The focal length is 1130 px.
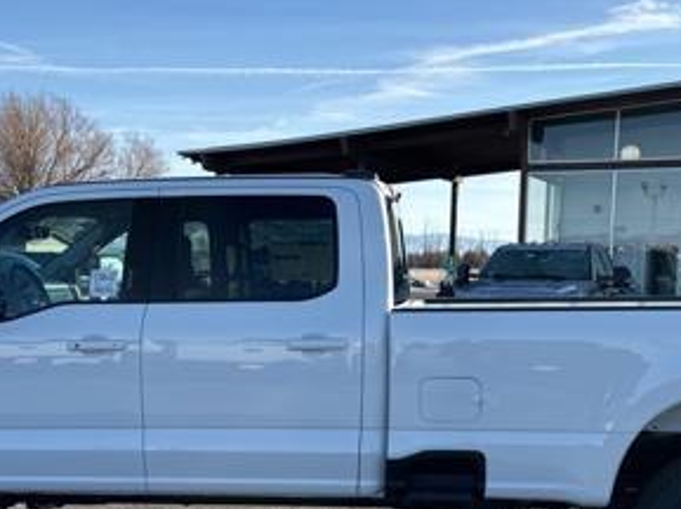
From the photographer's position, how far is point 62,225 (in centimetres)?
560

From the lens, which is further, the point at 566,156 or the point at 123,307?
the point at 566,156

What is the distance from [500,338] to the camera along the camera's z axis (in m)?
5.12

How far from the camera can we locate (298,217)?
18.2 ft

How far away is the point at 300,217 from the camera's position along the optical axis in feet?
18.2

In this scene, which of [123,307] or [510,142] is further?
[510,142]

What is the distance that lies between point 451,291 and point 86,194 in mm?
2772

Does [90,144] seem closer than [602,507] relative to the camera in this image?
No

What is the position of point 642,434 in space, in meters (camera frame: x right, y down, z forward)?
(1.42, 0.85, 5.27)

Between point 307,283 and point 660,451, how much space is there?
6.18 feet

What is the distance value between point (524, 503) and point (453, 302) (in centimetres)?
100

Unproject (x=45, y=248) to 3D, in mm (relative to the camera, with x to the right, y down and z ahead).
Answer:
(-1453, -26, 5586)

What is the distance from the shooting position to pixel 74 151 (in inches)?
2206

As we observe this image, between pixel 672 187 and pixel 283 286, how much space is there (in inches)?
720

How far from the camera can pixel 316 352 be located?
527 cm

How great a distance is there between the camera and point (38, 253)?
558 cm

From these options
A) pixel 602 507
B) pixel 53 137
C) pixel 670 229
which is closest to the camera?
pixel 602 507

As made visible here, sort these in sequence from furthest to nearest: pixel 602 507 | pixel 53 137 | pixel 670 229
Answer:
pixel 53 137, pixel 670 229, pixel 602 507

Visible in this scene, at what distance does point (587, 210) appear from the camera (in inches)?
907

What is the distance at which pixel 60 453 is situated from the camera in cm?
540

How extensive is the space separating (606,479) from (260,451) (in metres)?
1.61

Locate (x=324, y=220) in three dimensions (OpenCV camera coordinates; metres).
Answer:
(-0.08, -0.16, 5.53)

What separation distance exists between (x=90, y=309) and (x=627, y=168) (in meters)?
18.7
